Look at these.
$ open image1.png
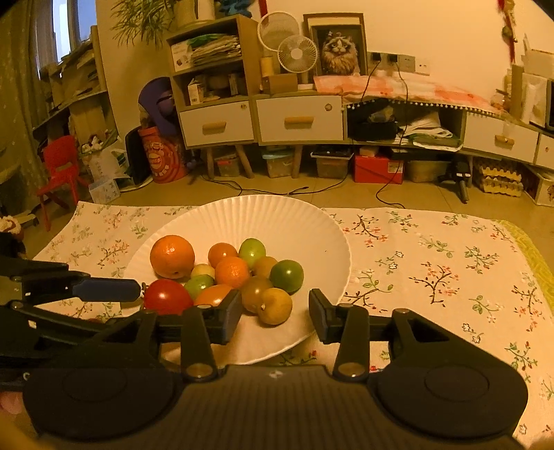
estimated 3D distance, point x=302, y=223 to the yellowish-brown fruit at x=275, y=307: 11.5 cm
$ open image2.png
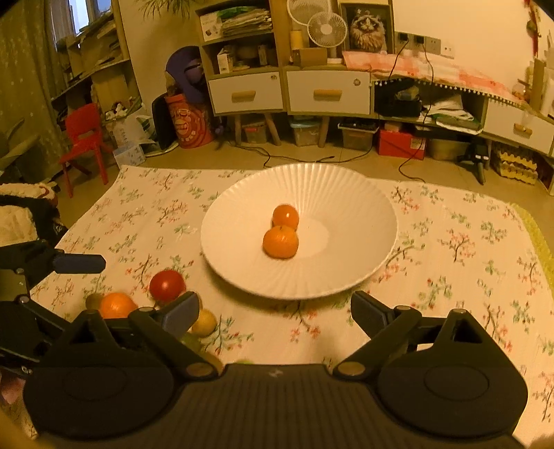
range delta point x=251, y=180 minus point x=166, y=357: 27.6 cm
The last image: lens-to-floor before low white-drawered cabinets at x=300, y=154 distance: 117.1 cm
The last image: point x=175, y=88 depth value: 123.1 cm
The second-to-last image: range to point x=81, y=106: 124.4 cm
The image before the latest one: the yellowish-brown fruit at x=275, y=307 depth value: 16.9 cm
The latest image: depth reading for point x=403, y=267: 24.5 cm
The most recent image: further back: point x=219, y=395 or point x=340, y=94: Point x=340, y=94
